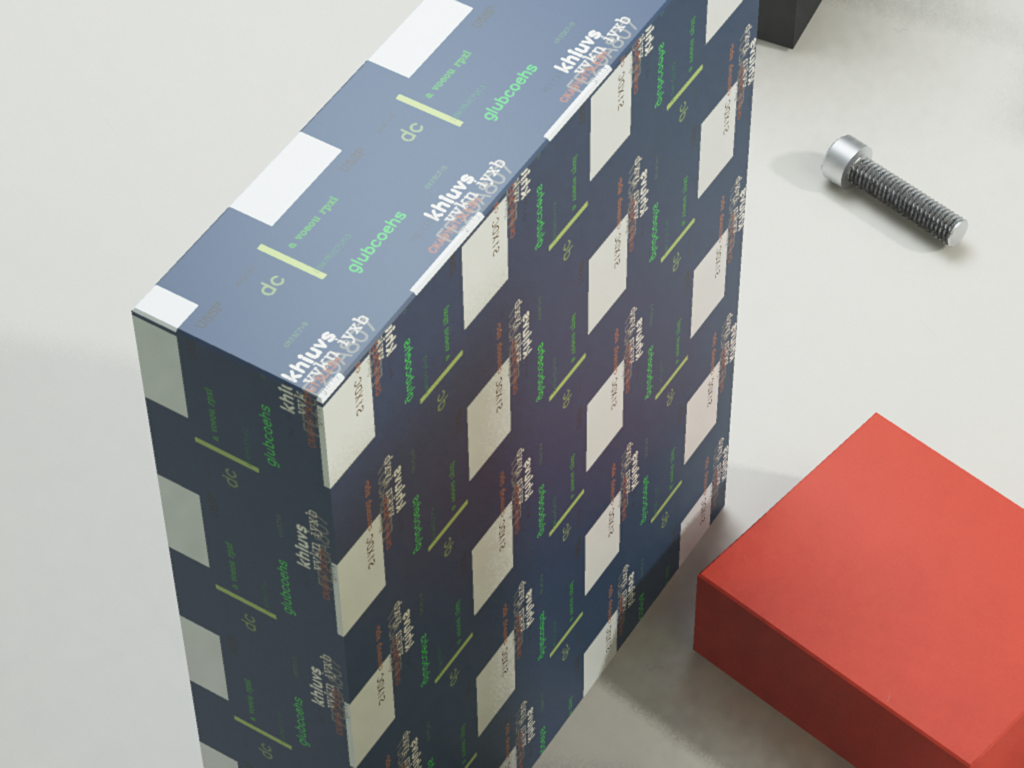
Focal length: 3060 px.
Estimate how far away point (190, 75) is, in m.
1.205
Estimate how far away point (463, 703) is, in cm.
90.9
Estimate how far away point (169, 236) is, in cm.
114.9
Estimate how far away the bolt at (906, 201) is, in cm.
116.7
